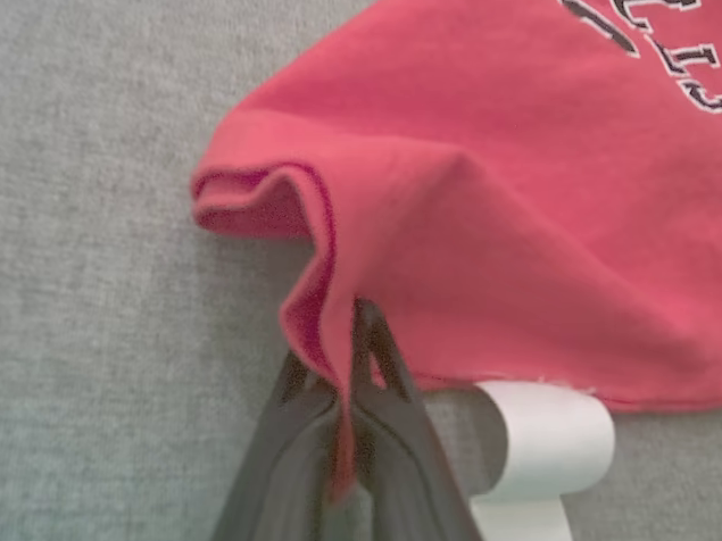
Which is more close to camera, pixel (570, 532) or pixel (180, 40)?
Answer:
Pixel (570, 532) sits closer.
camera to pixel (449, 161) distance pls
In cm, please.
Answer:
I'd estimate 9.5 cm.
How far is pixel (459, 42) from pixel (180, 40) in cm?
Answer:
6.7 cm
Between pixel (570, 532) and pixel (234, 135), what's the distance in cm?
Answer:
About 10.0 cm, straight-line.
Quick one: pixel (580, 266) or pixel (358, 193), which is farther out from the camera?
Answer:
Pixel (580, 266) is the more distant one.
